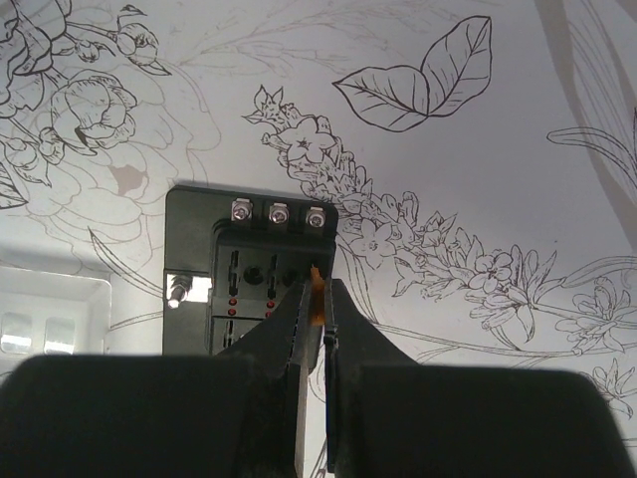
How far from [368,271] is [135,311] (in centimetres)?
10.6

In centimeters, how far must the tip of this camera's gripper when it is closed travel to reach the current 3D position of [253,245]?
2.7

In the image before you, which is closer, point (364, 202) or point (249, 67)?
point (249, 67)

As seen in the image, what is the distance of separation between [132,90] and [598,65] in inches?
7.42

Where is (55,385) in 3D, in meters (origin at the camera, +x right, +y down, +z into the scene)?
(-0.022, 0.012, 0.033)

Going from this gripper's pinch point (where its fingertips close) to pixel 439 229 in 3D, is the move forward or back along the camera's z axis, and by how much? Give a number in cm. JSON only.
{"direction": "forward", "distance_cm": 2.9}

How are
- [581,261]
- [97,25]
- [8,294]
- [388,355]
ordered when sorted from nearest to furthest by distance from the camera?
[388,355] → [97,25] → [8,294] → [581,261]

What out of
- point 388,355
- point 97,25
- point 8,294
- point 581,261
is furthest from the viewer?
point 581,261

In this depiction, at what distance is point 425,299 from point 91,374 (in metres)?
0.17

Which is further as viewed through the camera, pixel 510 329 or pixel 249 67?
pixel 510 329

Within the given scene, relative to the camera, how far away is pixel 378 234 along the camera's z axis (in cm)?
17.5

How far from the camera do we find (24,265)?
0.528 feet

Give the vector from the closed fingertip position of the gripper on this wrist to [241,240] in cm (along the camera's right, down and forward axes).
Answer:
(-2.5, -1.8, 0.2)

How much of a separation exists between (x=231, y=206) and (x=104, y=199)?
0.05 metres

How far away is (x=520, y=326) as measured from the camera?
20.1 centimetres

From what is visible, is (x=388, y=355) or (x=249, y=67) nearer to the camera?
(x=388, y=355)

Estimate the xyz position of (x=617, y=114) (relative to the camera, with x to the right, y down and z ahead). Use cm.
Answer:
(13.0, -5.6, 17.0)

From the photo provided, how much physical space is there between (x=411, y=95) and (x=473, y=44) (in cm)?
3.1

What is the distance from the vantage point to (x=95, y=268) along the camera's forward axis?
6.50 inches

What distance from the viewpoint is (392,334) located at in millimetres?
193

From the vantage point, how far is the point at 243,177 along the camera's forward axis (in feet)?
0.53

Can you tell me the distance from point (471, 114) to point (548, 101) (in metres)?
0.04

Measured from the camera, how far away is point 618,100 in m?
0.17

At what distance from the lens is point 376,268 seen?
0.18 metres

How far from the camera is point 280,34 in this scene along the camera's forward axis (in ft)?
0.47

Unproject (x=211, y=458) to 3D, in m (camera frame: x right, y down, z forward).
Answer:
(-0.008, 0.016, 0.029)

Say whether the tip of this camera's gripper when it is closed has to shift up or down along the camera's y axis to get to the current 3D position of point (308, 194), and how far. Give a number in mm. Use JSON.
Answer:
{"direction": "up", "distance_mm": 38}
